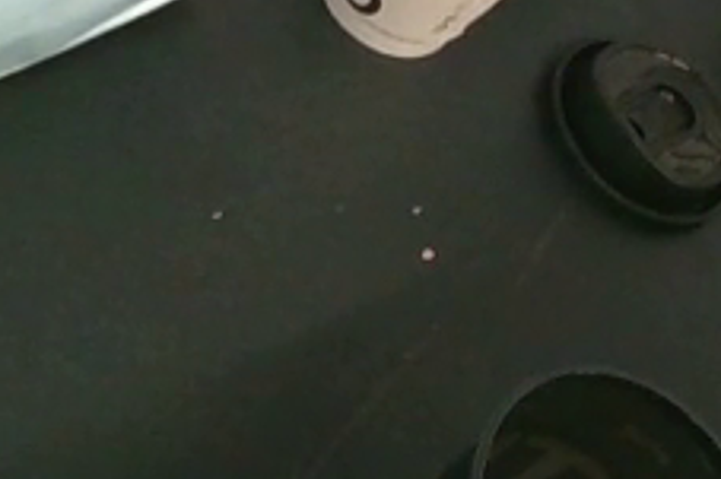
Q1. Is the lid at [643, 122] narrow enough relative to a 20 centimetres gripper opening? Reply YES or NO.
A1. YES

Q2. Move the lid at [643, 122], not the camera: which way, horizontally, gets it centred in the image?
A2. left

